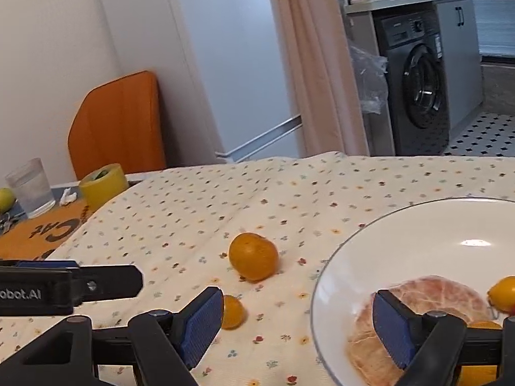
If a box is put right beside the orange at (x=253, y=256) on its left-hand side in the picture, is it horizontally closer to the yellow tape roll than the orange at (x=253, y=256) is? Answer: yes
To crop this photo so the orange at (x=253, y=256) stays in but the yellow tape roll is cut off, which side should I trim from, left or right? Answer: left
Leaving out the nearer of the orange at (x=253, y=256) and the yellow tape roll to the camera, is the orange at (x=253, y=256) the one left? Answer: no
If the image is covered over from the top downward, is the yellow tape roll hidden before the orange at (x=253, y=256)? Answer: yes
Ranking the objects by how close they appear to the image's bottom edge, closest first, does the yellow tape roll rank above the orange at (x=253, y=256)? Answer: no
